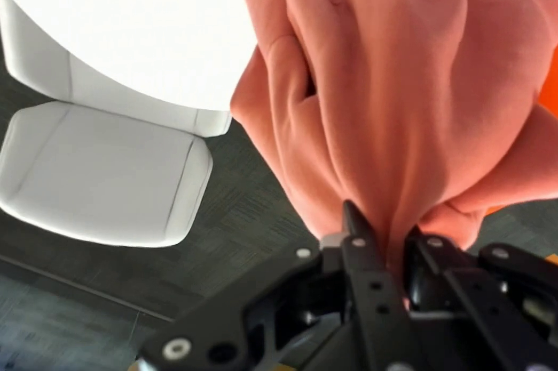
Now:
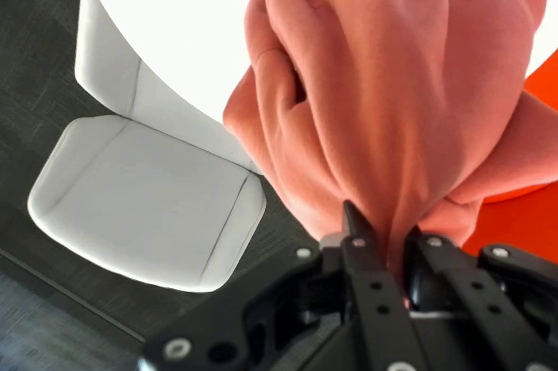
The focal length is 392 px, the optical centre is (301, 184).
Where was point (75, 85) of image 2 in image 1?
[10, 77]
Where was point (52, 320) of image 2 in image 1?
[42, 303]
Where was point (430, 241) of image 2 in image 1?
on the gripper
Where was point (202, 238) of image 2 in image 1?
[159, 200]
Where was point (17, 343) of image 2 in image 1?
[14, 331]
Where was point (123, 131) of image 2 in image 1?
[67, 115]
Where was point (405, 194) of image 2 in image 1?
moved
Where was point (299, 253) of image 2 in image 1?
on the gripper
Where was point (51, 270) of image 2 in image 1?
[30, 257]
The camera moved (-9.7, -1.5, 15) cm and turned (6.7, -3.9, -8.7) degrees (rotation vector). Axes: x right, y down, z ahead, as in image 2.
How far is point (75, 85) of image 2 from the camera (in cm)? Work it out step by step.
Match in image 1: (10, 77)
Lens distortion: small
With the camera's turn undone = (10, 77) rotated by (-6.7, 3.9, 8.7) degrees = (71, 91)
Parallax in y = 91 - 85 = 6 px, too small to triangulate
Depth ≈ 157.4 cm
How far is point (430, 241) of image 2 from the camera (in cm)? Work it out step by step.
Match in image 1: it moves with the camera, so can't triangulate
Depth ≈ 12.9 cm
